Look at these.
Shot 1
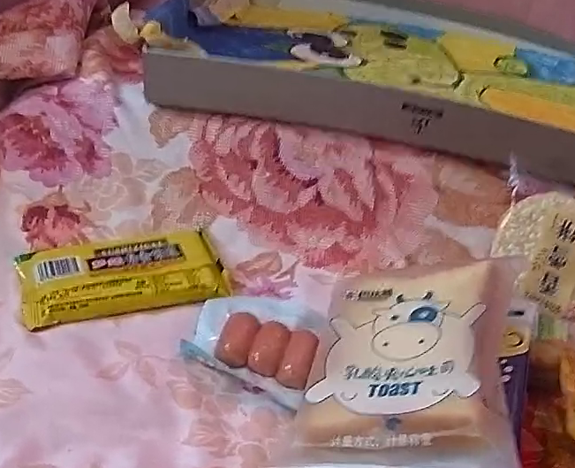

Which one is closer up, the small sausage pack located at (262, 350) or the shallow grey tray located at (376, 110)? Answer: small sausage pack
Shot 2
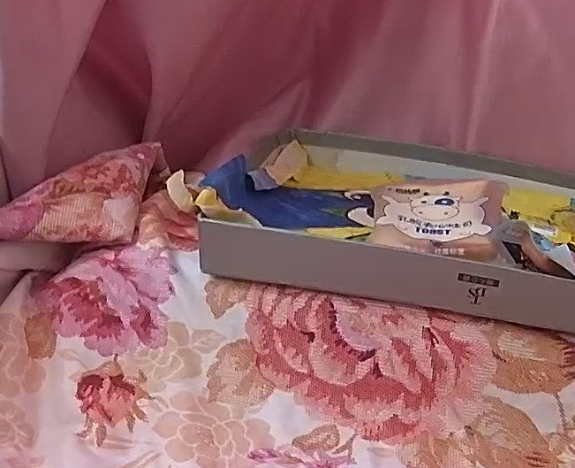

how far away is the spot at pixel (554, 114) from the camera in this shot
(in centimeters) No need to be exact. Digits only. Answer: 56
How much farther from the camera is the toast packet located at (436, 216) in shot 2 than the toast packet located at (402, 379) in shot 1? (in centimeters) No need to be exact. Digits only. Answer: 16
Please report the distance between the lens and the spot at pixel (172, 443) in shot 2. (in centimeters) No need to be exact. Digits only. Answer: 34
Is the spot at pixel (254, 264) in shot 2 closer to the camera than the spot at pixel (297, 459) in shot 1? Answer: No
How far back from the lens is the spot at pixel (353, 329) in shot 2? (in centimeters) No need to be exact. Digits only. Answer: 39
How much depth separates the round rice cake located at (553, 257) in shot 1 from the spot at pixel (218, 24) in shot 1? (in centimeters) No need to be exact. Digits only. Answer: 15
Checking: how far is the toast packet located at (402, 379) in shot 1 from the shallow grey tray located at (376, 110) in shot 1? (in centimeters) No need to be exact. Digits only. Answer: 17
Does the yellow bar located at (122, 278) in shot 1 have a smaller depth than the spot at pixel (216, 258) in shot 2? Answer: Yes
